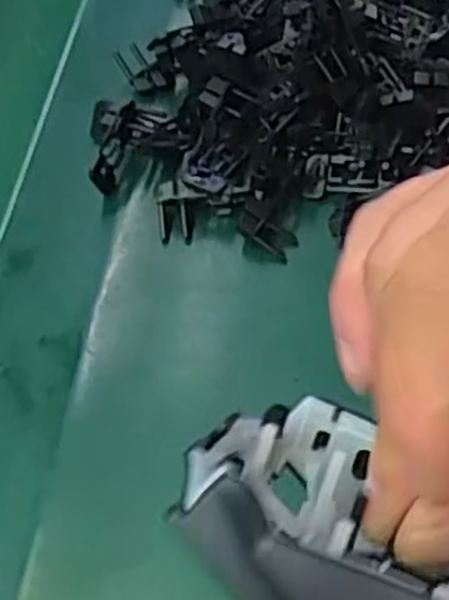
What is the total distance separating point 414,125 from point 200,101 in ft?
0.32

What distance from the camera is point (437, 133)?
36.9cm

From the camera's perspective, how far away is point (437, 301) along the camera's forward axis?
0.15 m

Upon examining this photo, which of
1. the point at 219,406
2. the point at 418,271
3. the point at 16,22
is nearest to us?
the point at 418,271

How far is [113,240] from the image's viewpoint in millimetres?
374

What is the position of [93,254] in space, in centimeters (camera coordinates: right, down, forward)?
(-5.4, -2.0, 37.2)

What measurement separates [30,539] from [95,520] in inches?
0.87

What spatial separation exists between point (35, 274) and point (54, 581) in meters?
0.13

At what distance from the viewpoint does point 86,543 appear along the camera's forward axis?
309 millimetres

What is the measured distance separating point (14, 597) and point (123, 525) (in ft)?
0.13

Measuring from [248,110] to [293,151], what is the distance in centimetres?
2.8

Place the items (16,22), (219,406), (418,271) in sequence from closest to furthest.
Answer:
(418,271)
(219,406)
(16,22)

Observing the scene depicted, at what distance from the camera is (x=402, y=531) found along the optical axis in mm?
187

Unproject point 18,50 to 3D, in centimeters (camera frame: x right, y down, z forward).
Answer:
(-30.7, -37.8, 132.5)

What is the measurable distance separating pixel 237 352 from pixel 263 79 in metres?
0.13

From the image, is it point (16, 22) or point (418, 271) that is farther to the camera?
point (16, 22)

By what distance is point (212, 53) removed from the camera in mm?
385

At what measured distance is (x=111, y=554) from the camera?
306 mm

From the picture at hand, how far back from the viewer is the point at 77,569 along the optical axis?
0.30 meters

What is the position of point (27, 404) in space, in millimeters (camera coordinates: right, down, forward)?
(-73, 39, 339)

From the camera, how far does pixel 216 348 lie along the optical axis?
346 millimetres

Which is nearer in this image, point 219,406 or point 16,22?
point 219,406
